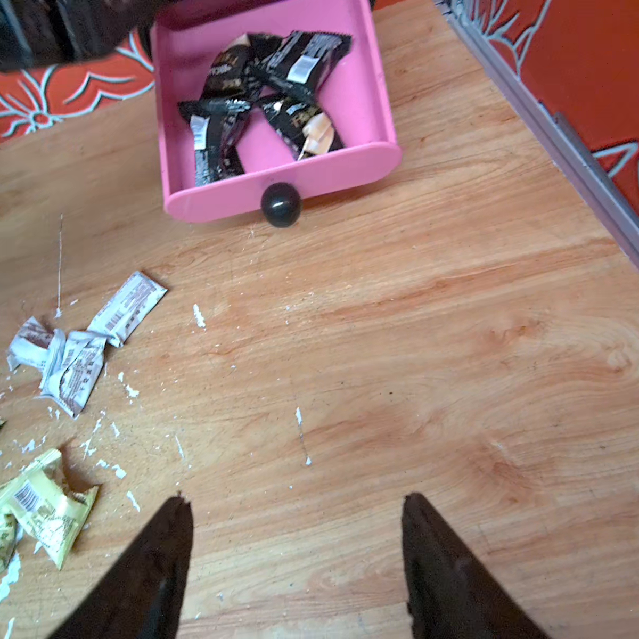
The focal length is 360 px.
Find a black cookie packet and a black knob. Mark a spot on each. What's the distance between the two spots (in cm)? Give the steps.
Black cookie packet: pixel (296, 118), depth ≈ 26.1 cm
Black knob: pixel (281, 201), depth ≈ 25.2 cm
Offset across the image ≈ 5.9 cm
Depth offset = 26.1 - 25.2 = 0.9 cm
Total distance = √(offset across the image² + depth offset²) = √(5.9² + 0.9²) = 6.0 cm
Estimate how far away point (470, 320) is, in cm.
30.0
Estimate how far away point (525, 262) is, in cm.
31.3
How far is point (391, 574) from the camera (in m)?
0.234
